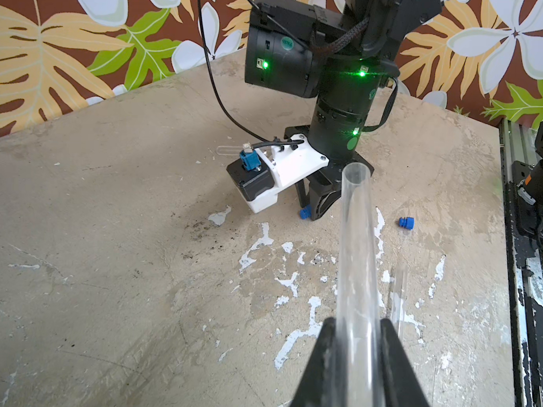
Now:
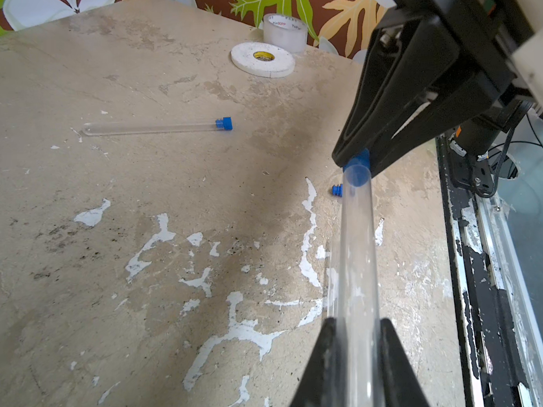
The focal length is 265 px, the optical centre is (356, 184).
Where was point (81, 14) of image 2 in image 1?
[216, 60]
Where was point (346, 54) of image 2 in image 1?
[417, 95]
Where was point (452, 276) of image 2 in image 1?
[511, 324]
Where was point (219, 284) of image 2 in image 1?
[303, 288]
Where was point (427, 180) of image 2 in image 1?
[492, 224]
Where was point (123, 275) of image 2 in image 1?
[237, 266]
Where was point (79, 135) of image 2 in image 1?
[213, 154]
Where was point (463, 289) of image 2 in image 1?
[523, 340]
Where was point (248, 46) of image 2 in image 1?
hidden
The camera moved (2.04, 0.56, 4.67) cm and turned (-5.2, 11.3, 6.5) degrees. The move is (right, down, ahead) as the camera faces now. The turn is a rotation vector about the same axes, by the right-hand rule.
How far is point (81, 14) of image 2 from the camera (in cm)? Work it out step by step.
In image 1: (216, 60)
Lens distortion: small, but non-square pixels can throw off triangulation
Depth by eye ≈ 49.5 cm
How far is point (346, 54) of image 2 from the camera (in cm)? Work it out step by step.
In image 1: (417, 95)
Lens distortion: small, but non-square pixels can throw off triangulation
Depth by eye ≈ 71.1 cm
